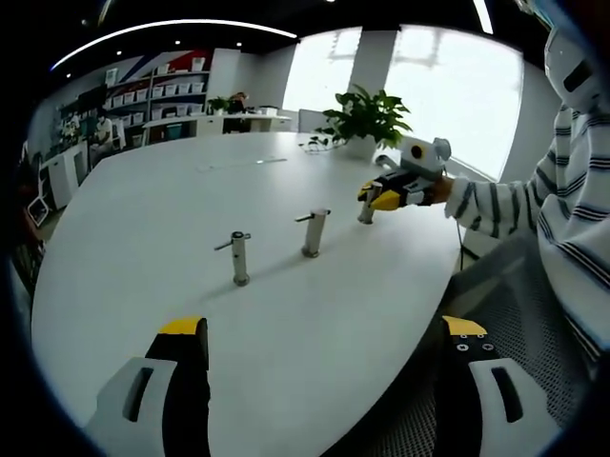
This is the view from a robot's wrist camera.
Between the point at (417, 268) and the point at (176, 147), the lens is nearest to the point at (417, 268).
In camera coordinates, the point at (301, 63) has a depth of 2.96 metres.
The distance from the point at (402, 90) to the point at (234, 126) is 3.08 metres.
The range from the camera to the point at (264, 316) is 0.18 metres.
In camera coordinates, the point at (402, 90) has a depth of 1.96 metres.
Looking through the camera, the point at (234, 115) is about 2.59 metres away.
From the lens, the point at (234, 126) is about 3.35 metres away.
